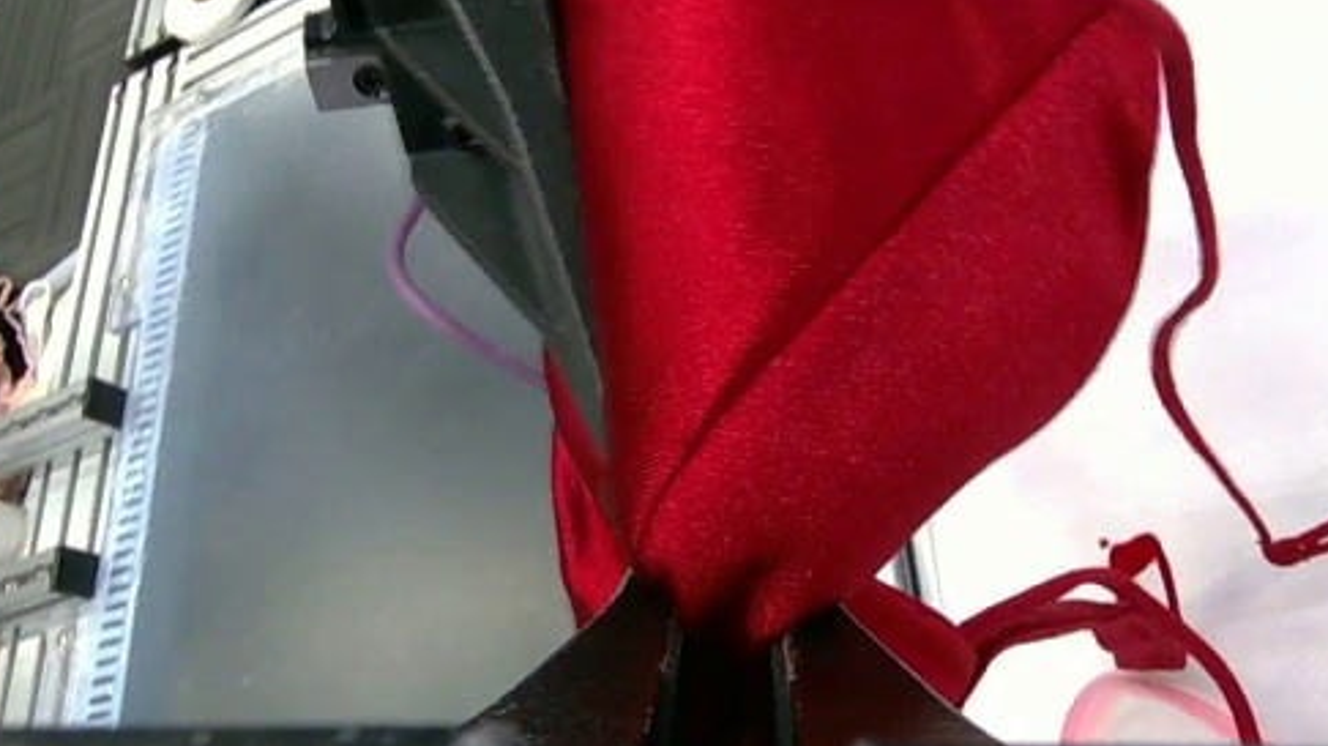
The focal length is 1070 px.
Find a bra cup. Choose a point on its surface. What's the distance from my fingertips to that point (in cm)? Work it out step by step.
Where the fingertips would meet: at (729, 538), depth: about 14.9 cm
Bra cup: at (829, 219), depth: about 10.3 cm
Ahead = object depth - fingertip depth = 10.3 - 14.9 = -4.6 cm
Right of the fingertips: about 1.0 cm
Down from the fingertips: about -3.6 cm
Total distance = sqrt(ahead^2 + right^2 + down^2) = sqrt((-4.6)^2 + 1.0^2 + (-3.6)^2) = 5.9 cm
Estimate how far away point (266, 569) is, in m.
0.590
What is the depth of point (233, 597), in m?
0.596
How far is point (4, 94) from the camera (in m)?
2.782
